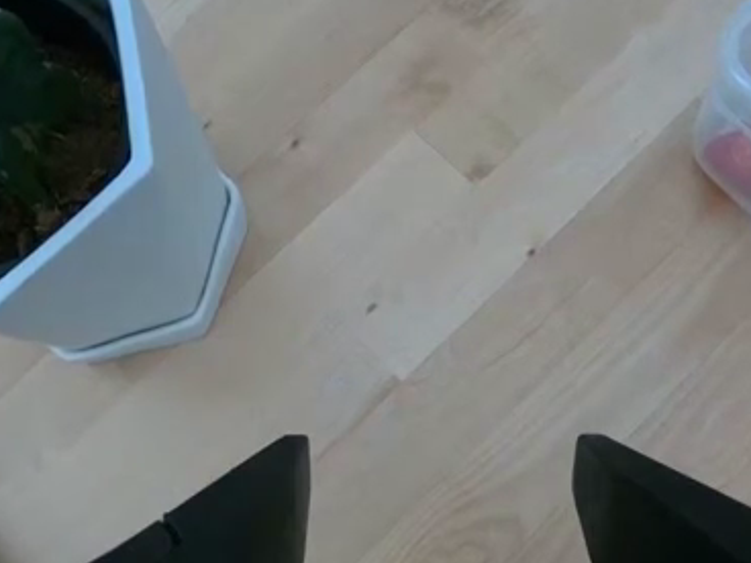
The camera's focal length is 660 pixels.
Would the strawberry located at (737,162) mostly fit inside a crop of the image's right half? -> Yes.
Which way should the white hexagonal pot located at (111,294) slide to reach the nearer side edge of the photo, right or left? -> Left.
